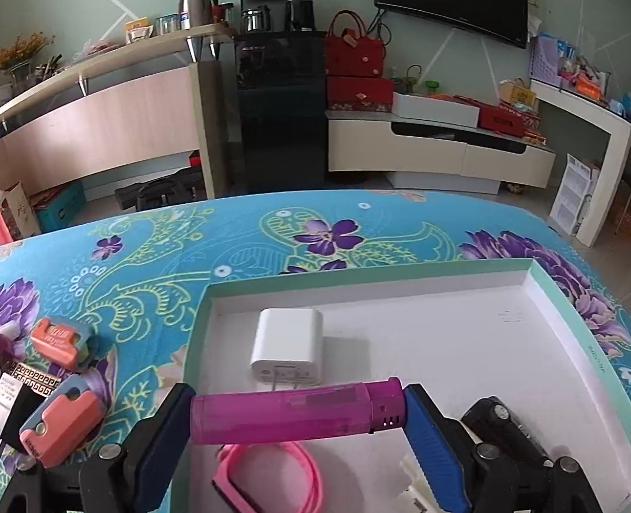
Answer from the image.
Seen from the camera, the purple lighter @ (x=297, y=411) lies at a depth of 99 millimeters.
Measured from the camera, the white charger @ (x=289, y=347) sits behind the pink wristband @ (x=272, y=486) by 45 millimeters.
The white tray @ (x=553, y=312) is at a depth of 216 millimeters.
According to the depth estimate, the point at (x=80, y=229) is 345 millimeters from the camera.
